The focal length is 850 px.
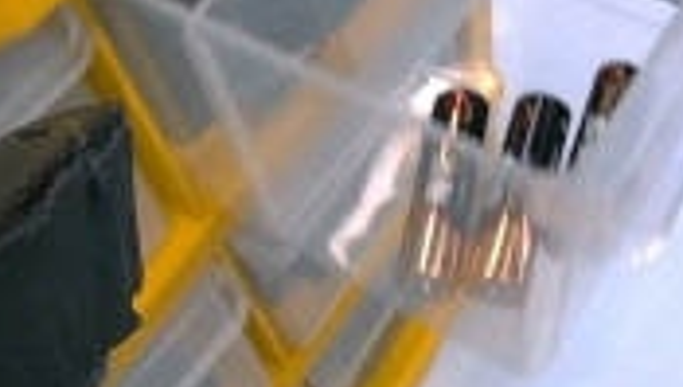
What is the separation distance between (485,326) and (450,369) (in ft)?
0.80

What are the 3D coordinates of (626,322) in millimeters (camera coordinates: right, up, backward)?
(136, -61, -399)

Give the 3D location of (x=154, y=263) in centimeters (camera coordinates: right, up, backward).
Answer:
(-4.4, -1.6, -20.8)

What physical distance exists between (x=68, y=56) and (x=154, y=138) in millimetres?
41

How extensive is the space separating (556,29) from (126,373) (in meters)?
0.37

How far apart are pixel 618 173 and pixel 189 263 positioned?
0.13 m

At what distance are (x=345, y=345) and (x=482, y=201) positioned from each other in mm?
193

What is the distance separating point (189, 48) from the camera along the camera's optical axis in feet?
0.46

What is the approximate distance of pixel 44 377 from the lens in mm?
81

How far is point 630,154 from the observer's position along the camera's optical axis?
111 mm

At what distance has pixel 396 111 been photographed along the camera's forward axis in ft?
0.39

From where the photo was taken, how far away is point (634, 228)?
0.362ft

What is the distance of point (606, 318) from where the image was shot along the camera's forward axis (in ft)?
1.32

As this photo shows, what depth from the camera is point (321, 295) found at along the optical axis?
288 mm

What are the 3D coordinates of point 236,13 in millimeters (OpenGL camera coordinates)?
(-18, 31, -147)

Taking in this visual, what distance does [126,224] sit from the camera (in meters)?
0.10

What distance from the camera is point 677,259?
0.41 meters
